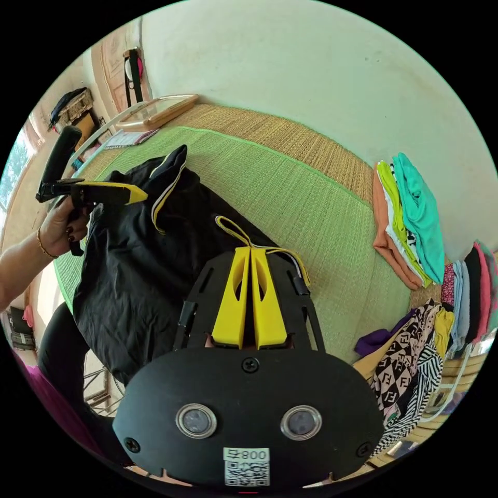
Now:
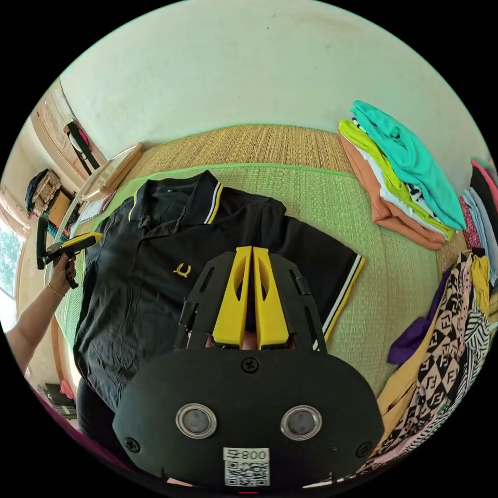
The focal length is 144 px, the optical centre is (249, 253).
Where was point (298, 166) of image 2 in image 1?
[334, 181]
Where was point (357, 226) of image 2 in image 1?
[361, 244]
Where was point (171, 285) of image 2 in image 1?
[208, 231]
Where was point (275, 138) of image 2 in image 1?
[324, 149]
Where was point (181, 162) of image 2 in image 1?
[237, 131]
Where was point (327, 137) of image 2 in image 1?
[363, 168]
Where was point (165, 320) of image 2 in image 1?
[192, 260]
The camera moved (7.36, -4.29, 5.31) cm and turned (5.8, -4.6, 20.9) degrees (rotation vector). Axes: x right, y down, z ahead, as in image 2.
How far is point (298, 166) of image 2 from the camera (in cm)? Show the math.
In image 1: (334, 181)
Lens distortion: too large to triangulate
Depth by eye ~ 30.0 cm
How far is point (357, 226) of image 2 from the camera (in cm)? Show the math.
In image 1: (361, 244)
Lens distortion: too large to triangulate
Depth by eye ~ 22.3 cm
